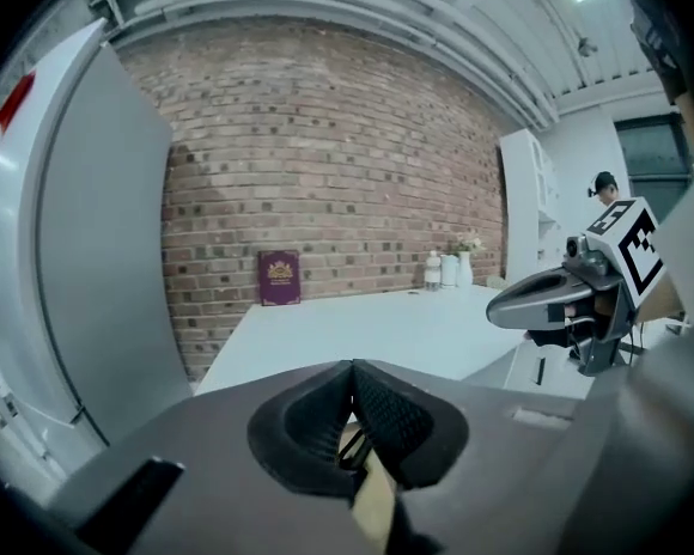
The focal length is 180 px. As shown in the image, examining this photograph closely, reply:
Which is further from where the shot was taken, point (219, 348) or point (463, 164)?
point (463, 164)

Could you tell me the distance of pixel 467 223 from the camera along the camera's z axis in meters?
1.042

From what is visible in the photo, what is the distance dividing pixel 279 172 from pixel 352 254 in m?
0.485

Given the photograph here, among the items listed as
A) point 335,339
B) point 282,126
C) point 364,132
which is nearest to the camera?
point 335,339

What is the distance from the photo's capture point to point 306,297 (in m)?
0.798

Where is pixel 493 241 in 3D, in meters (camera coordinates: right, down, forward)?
(1.155, -0.279, 1.166)

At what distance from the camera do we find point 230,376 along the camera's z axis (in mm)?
294

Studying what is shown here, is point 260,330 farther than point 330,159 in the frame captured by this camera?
No

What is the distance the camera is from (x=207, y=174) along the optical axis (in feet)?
1.920

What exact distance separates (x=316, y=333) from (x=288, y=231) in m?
0.450

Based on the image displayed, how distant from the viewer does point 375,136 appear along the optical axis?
0.767m

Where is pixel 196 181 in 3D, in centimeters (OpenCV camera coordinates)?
(-63.4, -39.5, 57.6)

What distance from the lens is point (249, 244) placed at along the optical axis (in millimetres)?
690

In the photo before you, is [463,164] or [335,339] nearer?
[335,339]

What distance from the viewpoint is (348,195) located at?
30.79 inches

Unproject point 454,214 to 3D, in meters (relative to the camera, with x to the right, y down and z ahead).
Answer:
(0.673, -0.392, 0.993)

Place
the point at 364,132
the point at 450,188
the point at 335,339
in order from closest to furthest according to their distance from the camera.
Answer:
1. the point at 335,339
2. the point at 364,132
3. the point at 450,188

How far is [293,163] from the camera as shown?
0.686 meters

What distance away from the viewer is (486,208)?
43.03 inches

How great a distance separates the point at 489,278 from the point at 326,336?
118.1cm

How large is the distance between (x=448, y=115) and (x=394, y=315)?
4.565 ft

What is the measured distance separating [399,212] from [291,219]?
20.99 inches

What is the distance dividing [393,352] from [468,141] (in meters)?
1.507
